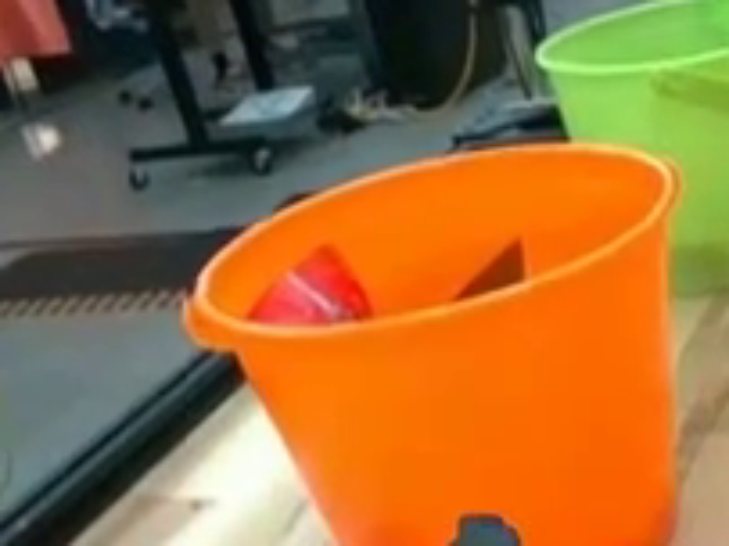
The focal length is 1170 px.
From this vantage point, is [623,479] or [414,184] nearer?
[623,479]

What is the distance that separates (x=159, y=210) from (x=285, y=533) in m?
3.917

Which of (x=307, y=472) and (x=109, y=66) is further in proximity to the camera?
(x=109, y=66)

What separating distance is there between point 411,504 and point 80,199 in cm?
450.9

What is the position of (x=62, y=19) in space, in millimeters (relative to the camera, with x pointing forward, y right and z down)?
(6197, -1428, -1226)

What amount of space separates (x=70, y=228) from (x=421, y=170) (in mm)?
4071

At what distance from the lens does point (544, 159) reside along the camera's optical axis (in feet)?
1.350

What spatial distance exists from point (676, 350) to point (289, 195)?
3614 mm

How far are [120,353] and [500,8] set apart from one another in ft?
6.882

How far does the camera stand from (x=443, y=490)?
12.80 inches

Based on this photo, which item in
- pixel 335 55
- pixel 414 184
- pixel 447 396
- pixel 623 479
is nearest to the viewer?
pixel 447 396

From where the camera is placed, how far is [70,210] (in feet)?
15.016

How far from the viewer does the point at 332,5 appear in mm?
5484

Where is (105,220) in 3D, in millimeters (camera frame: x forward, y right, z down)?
(4355, -875, -174)

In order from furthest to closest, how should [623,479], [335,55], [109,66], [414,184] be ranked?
[109,66], [335,55], [414,184], [623,479]

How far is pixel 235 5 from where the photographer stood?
15.714 feet

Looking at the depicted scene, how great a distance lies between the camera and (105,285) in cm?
366.5

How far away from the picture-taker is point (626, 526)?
1.130 ft

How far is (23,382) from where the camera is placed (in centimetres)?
312.0

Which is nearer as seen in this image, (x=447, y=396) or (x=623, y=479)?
(x=447, y=396)

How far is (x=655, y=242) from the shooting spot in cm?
32.2

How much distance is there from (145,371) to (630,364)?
2.706 metres

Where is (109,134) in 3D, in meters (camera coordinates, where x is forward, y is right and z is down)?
(5.527, -1.089, -0.601)
